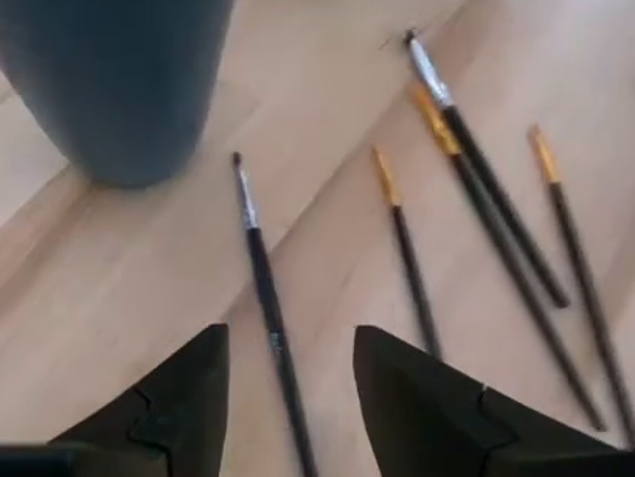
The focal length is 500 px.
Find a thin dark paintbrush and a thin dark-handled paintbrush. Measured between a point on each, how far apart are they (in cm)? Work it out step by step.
Thin dark paintbrush: pixel (443, 135), depth ≈ 23.7 cm
Thin dark-handled paintbrush: pixel (253, 235), depth ≈ 21.1 cm
Offset in the image plane ≈ 10.2 cm
Depth offset = 23.7 − 21.1 = 2.6 cm
Total distance = √(offset in the image plane² + depth offset²) = √(10.2² + 2.6²) = 10.5 cm
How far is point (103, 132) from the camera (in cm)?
16.0
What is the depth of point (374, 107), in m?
0.240
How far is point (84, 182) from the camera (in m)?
0.211
